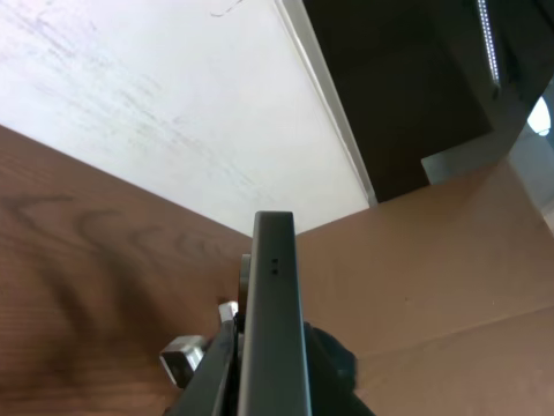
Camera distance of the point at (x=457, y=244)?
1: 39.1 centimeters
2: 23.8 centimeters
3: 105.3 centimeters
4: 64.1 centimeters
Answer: 3
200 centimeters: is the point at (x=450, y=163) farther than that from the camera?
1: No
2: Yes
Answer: 1
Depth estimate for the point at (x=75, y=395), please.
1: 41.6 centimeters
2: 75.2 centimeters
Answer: 1
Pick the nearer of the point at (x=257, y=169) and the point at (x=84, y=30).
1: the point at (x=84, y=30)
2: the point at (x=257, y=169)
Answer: 1
